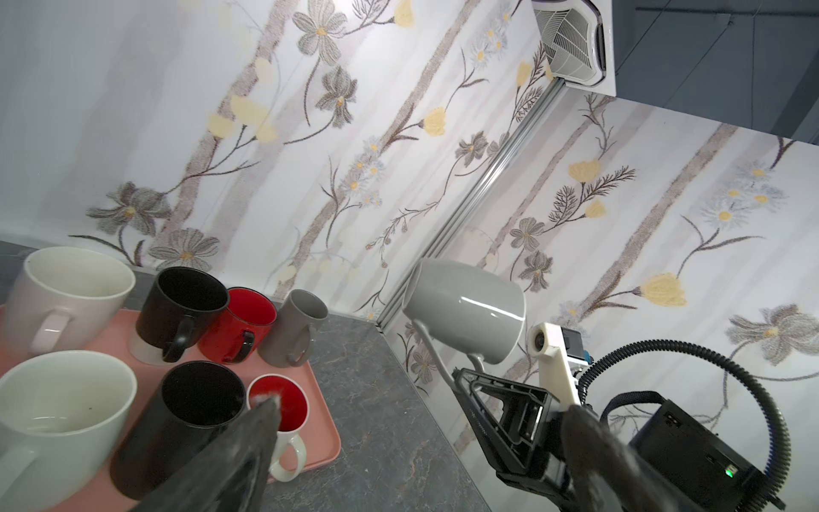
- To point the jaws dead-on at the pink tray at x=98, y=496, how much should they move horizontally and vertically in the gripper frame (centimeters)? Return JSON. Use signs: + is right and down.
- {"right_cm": -29.7, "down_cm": 22.0}
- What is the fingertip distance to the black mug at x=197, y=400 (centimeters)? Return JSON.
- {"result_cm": 37.2}
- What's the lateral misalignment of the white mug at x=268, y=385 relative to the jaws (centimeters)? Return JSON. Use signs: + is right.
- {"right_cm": -20.3}
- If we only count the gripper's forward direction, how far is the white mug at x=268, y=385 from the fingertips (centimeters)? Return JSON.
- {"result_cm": 21.6}
